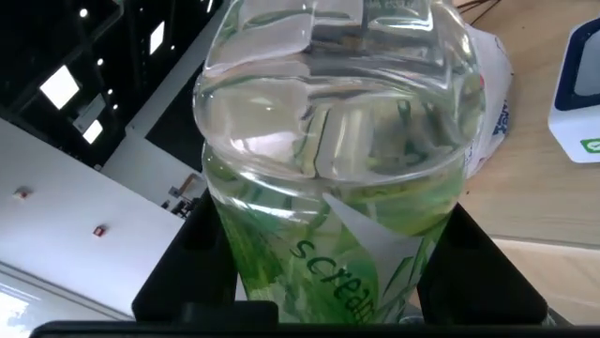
I'm wondering how far pixel column 525, row 227 is from pixel column 548, row 227. Use cm.
=> 1.8 cm.
For this photo, is pixel column 507, row 102 or pixel column 548, row 227 closer to the camera?
=> Pixel column 548, row 227.
Range to pixel column 511, row 69? Use cm.
=> 42.5 cm.
What is the depth value of pixel column 574, row 238? Use cm.
=> 24.8 cm.
Depth estimate for pixel column 592, row 144, please. Use cm.
=> 24.8 cm.
Pixel column 525, row 227 is how far from the camera? Use cm.
=> 28.2 cm.
Pixel column 511, row 69 to pixel column 577, row 255, how far? Use cm.
=> 28.7 cm.
What's the straight distance from pixel column 507, row 102 over to pixel column 592, row 144? Use cm.
=> 16.8 cm.
